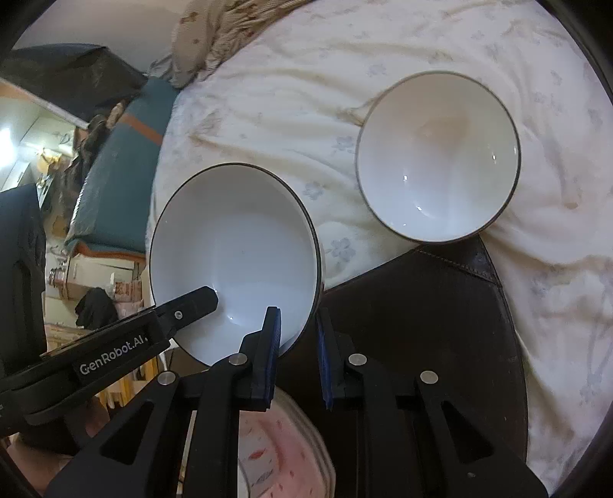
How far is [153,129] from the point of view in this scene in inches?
24.56

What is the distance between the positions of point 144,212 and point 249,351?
580 mm

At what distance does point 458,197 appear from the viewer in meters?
0.139

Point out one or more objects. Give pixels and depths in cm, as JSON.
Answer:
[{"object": "dark brown mat", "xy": [421, 306], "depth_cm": 14.8}]

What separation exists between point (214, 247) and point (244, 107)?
1.033 ft

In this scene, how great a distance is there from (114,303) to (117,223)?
6.129ft

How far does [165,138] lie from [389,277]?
80.4cm

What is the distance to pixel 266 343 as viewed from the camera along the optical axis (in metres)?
0.088

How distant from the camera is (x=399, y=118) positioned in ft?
0.458

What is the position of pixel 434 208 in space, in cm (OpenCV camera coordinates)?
(10.2, -3.5, 15.3)

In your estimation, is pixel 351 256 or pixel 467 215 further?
pixel 351 256

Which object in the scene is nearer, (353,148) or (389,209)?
(389,209)

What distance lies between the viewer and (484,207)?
124 mm

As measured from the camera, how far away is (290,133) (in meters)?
0.260

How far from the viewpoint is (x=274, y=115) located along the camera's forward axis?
284 millimetres

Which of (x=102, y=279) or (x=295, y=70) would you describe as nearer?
(x=295, y=70)

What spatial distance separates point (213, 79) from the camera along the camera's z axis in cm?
58.6

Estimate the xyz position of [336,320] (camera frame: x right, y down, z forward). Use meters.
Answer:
(0.032, 0.053, 0.187)
